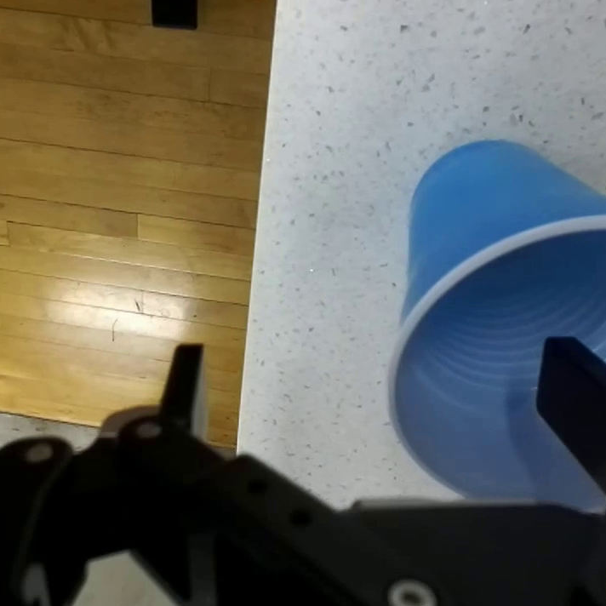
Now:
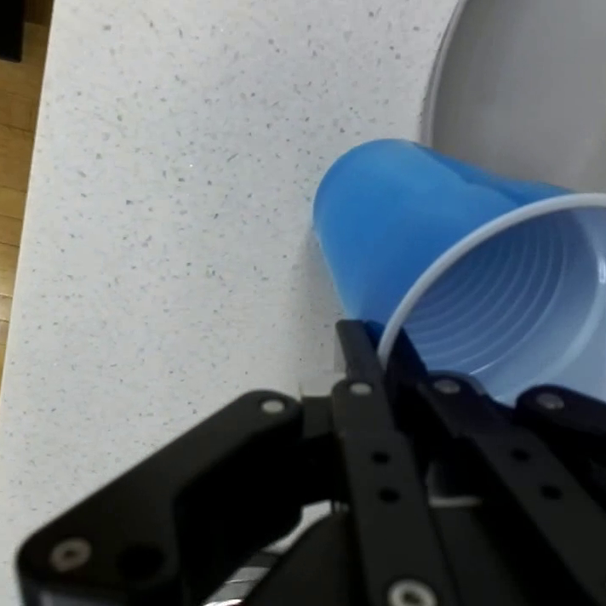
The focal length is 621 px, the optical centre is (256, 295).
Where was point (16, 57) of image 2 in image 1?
[191, 25]
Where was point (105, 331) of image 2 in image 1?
[373, 221]
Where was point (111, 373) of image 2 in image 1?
[381, 277]
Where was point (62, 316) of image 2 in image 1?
[319, 206]
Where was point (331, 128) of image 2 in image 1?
out of view
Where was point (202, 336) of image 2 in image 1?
hidden
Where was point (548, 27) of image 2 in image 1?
out of view
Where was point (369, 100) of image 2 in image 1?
out of view
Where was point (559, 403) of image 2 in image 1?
on the gripper
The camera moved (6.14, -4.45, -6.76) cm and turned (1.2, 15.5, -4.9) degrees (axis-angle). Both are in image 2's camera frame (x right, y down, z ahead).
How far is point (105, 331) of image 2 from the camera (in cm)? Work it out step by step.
Match in image 1: (373, 221)
Lens distortion: small
Without the rotation = (373, 221) rotated by (-1.2, -15.5, 4.9) degrees = (209, 238)
Parallax in x = 209 − 105 = 104 px
Pixels from centre = 209 − 256 = -47 px
Depth = (focal length × move right − pixels from centre × move ahead) / parallax = (621 × 6.14 − (-47) × (-6.76)) / 104 = (3812.94 − 317.72) / 104 = 3495.22 / 104 = 33.6 cm
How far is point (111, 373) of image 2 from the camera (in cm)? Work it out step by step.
Match in image 1: (381, 277)
Lens distortion: small
Without the rotation = (381, 277) rotated by (-1.2, -15.5, 4.9) degrees = (212, 294)
Parallax in x = 212 − 111 = 101 px
Pixels from centre = 212 − 256 = -44 px
Depth = (focal length × move right − pixels from centre × move ahead) / parallax = (621 × 6.14 − (-44) × (-6.76)) / 101 = (3812.94 − 297.44) / 101 = 3515.5 / 101 = 34.8 cm
